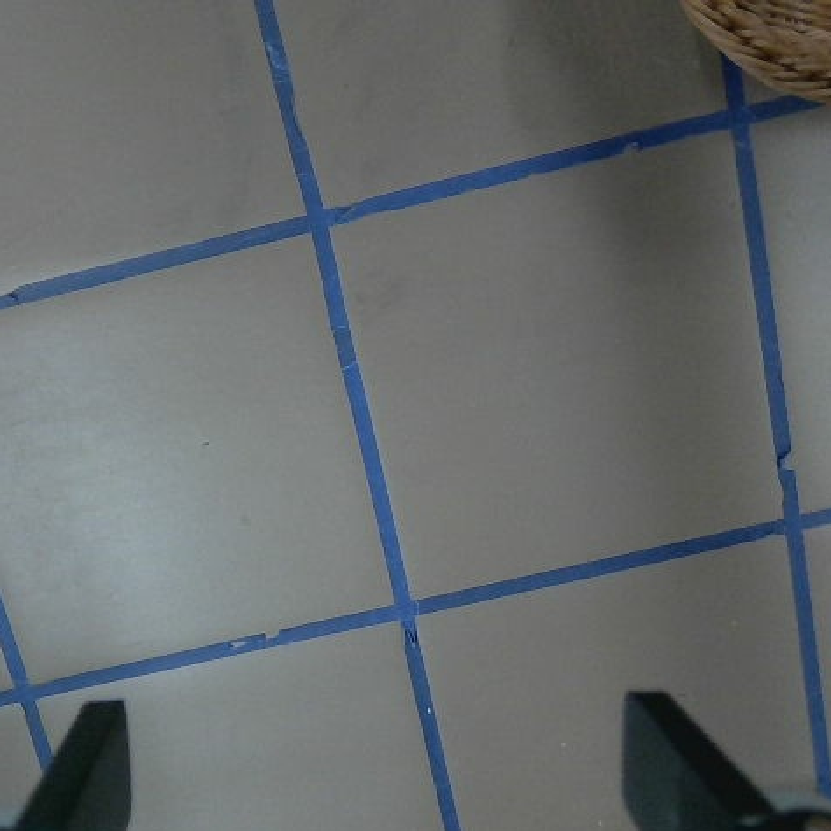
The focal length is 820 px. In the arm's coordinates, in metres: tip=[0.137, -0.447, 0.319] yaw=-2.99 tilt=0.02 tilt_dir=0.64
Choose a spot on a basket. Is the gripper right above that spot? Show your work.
Basket: at (803, 48)
Going straight down, the gripper lands at: (343, 452)
Offset right in the picture ≈ 0.230 m
Offset up in the picture ≈ 0.205 m
Picture right, in the arm's axes = (cos(yaw), sin(yaw)) = (cos(-2.99), sin(-2.99)) = (-0.989, -0.151)
Picture up, in the arm's axes = (-sin(yaw), cos(yaw)) = (0.151, -0.989)
Move = offset right × picture right + offset up × picture up = 0.230 × (-0.989, -0.151) + 0.205 × (0.151, -0.989) = (-0.197, -0.237) m
Target = tip + move = (0.137, -0.447) + (-0.197, -0.237) = (-0.060, -0.684) m
Distance to move = √((-0.197)² + (-0.237)²) = 0.308 m
Lined up (within 0.02 m)? 0.308 ≥ 0.02, so no
